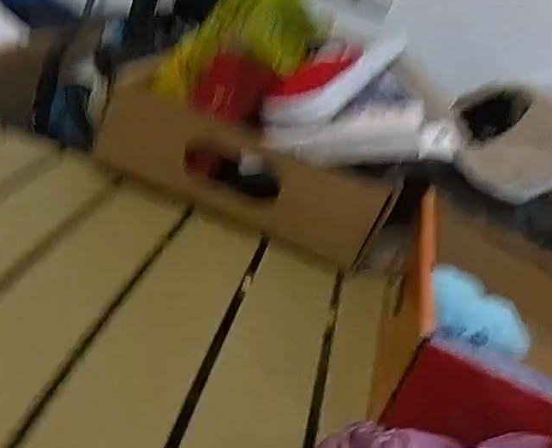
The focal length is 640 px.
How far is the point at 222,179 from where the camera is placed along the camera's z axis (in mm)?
460

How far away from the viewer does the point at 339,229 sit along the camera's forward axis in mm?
453

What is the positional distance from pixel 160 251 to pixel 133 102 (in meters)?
0.117

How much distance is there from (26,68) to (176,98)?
1.142 ft

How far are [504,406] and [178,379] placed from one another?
155mm

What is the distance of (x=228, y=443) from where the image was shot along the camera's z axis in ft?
0.899

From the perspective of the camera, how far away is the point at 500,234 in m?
0.467

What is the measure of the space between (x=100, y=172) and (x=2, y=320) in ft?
0.667

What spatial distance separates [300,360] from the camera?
351 millimetres

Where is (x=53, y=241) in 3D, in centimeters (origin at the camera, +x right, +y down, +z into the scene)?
(-13.5, 0.7, 37.4)

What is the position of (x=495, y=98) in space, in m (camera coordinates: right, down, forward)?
(0.263, -0.162, 0.747)

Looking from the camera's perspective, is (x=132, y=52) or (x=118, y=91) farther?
(x=132, y=52)

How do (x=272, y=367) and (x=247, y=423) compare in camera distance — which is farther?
(x=272, y=367)

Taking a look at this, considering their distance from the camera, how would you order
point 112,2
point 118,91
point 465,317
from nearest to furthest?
point 465,317
point 118,91
point 112,2

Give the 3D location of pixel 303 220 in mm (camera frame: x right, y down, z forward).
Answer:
(19, -3, 455)

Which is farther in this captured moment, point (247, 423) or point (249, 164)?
point (249, 164)

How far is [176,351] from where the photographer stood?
1.053 feet

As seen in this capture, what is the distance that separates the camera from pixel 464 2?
0.940 metres

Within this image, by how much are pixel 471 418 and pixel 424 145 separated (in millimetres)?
226

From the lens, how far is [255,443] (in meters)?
0.279

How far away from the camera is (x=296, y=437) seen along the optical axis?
0.290 meters

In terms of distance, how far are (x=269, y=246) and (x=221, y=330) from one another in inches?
4.62

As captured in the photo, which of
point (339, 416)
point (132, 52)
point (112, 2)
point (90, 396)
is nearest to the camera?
point (90, 396)
